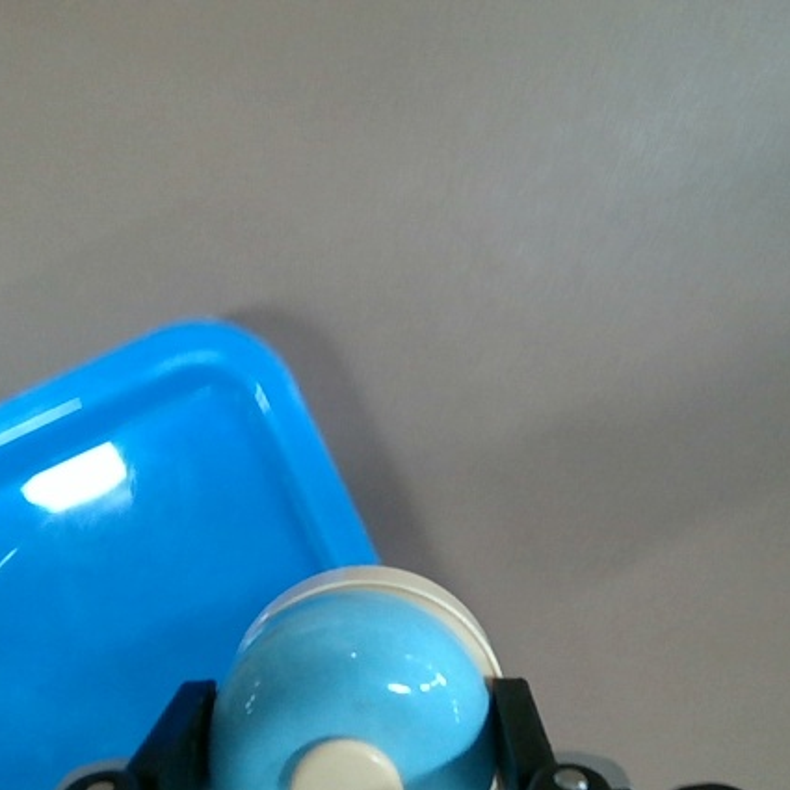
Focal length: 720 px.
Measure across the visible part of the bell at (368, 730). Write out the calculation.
Physical span ≈ 5.2 cm
Opposite edges: (212, 722), (492, 737)
Apparent span = √((492 - 212)² + (737 - 722)²) = 280 px
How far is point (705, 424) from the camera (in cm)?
28.0
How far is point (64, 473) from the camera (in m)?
0.283
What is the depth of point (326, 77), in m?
0.266
